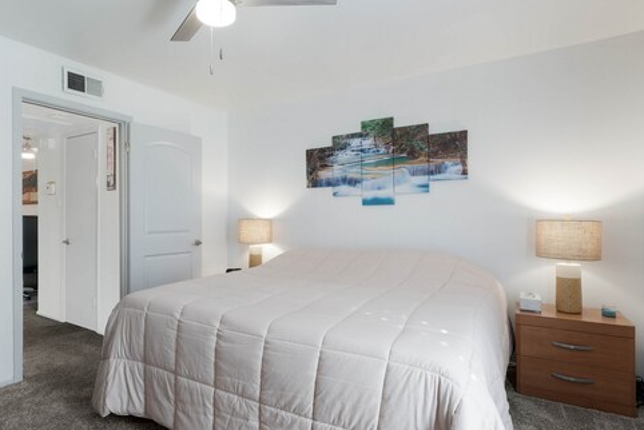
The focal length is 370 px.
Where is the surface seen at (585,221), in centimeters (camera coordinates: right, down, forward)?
(163, 4, 243)

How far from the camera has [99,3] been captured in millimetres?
1959

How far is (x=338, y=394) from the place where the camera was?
1297mm

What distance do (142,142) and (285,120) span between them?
142cm

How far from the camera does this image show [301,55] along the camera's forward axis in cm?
272

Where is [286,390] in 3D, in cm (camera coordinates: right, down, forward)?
(-14, 67, 138)

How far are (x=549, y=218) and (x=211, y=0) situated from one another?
2579mm

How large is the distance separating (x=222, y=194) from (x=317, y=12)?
2.38 meters

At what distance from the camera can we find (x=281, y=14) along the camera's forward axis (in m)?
2.15

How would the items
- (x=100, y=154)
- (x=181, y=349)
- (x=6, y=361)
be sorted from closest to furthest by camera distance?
(x=181, y=349)
(x=6, y=361)
(x=100, y=154)

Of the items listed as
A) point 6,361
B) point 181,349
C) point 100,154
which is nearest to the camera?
point 181,349

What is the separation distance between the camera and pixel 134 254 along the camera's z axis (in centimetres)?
301

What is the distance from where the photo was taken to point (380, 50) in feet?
8.82

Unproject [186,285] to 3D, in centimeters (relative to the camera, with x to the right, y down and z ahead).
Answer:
(-85, 44, 220)

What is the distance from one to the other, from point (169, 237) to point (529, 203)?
9.87 ft

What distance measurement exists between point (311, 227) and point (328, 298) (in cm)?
168

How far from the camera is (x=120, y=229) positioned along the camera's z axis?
9.96 ft

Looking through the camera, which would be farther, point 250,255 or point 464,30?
point 250,255

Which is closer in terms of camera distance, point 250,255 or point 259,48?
point 259,48

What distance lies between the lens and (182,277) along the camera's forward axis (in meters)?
3.43

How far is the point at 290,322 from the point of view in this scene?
1521mm

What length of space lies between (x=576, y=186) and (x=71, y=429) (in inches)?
136

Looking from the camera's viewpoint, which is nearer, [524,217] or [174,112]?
[524,217]
